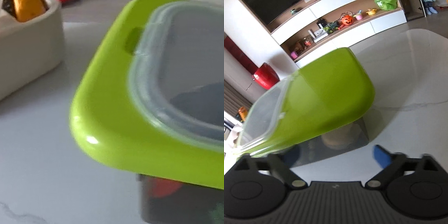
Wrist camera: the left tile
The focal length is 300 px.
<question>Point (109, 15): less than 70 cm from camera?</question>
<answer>No.</answer>
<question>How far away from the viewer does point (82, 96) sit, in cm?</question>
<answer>22.6</answer>
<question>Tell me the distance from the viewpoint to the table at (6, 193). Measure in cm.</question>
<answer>34.4</answer>
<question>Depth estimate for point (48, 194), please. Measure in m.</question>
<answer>0.342</answer>
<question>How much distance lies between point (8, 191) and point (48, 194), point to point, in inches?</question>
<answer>2.1</answer>
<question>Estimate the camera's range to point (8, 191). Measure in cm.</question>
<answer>34.7</answer>
